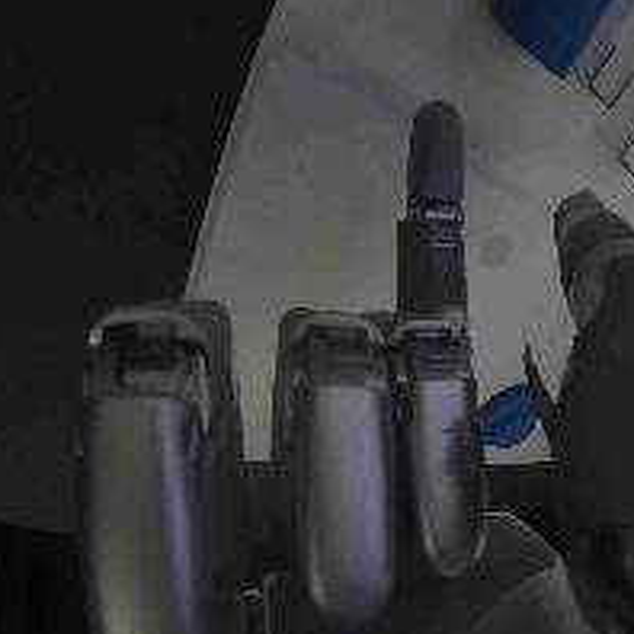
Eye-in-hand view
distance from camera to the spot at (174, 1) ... 5.0 inches
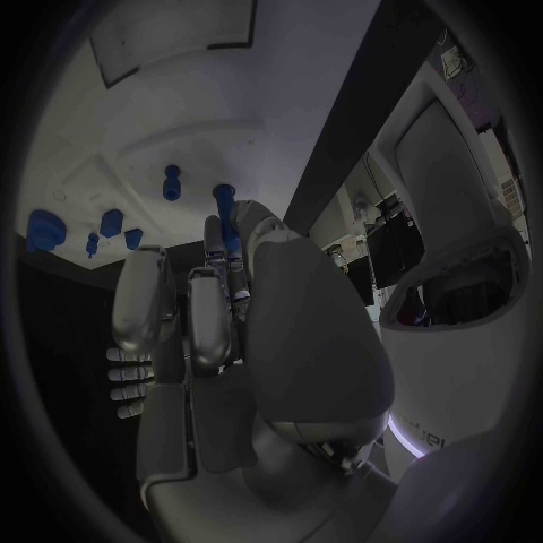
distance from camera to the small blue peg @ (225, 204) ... 5.1 inches
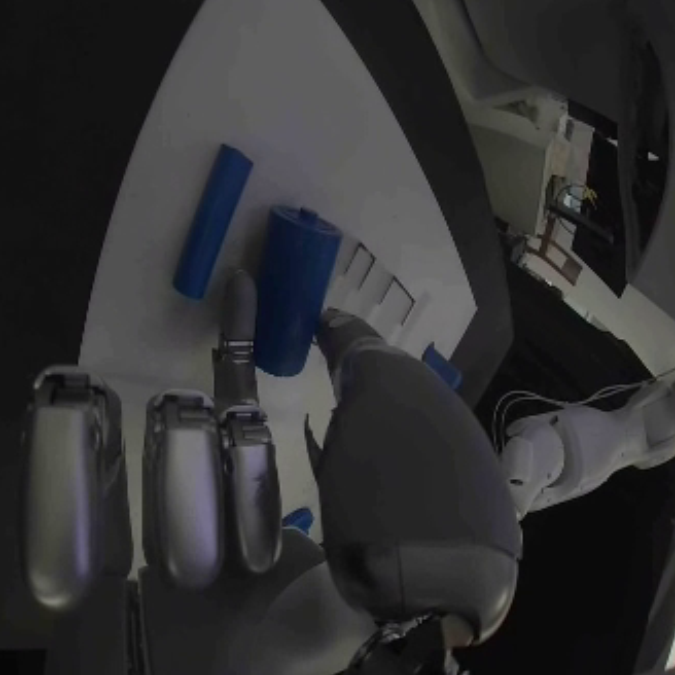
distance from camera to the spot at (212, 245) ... 3.9 inches
